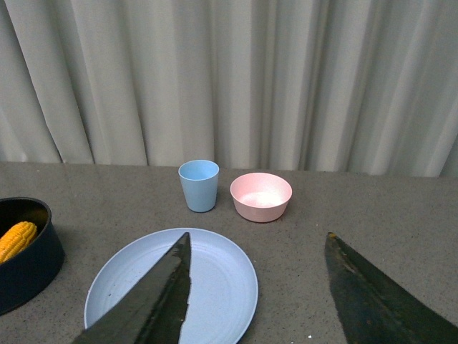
How far does the plate at column 223, row 294 sit to either side of the jaws in centimetres? Should be 1.7 centimetres to the left.
Would moving the gripper 30 centimetres in its pointing direction leave it still before the plate at column 223, row 294? No
What vertical correction in the tool frame aligns the tool tip with the plate at column 223, row 294 in centimetres? You need 27.4 centimetres down.
